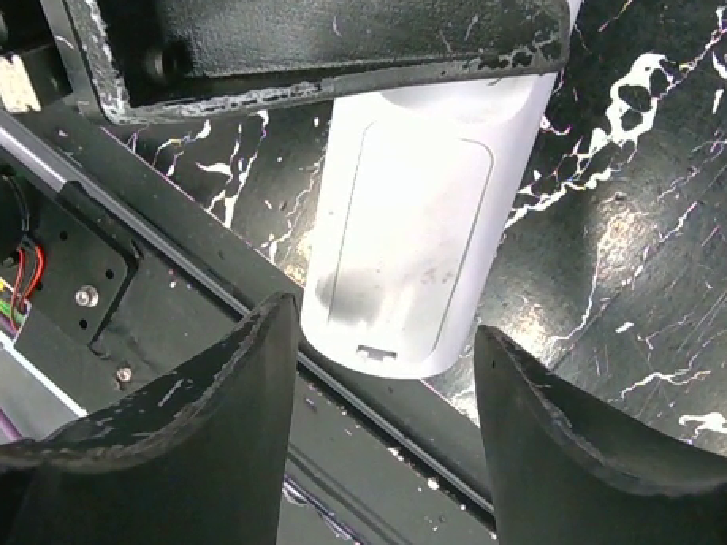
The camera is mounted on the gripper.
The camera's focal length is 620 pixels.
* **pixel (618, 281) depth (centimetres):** 30
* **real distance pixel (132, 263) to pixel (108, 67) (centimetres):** 30
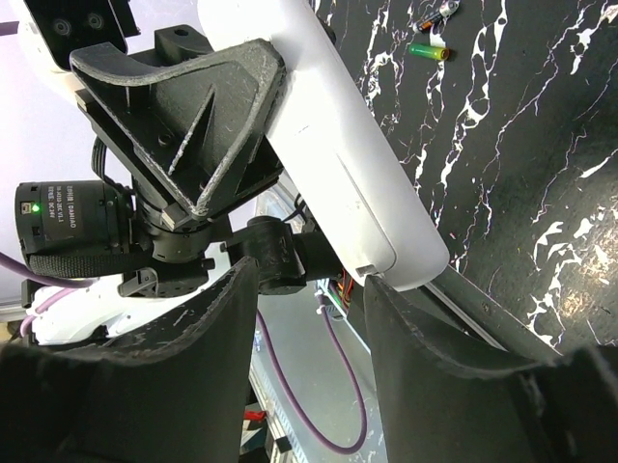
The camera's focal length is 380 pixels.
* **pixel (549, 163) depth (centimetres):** 26
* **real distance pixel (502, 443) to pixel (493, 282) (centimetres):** 29
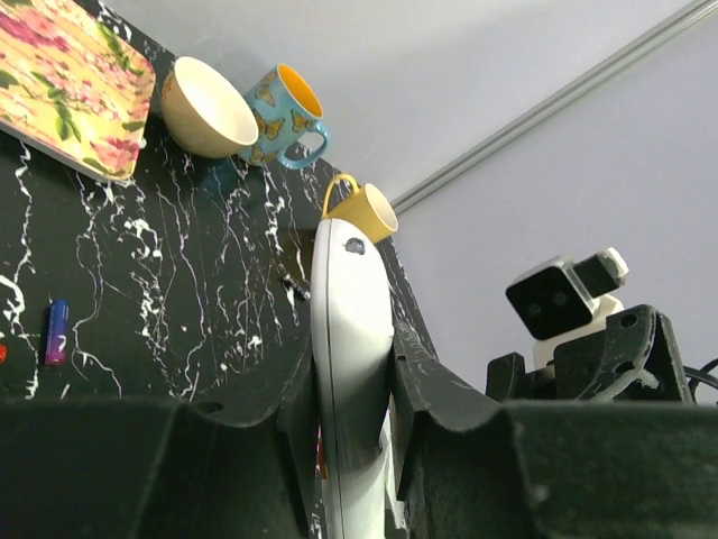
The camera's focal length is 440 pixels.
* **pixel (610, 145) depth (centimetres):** 79
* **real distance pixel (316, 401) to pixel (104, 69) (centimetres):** 50
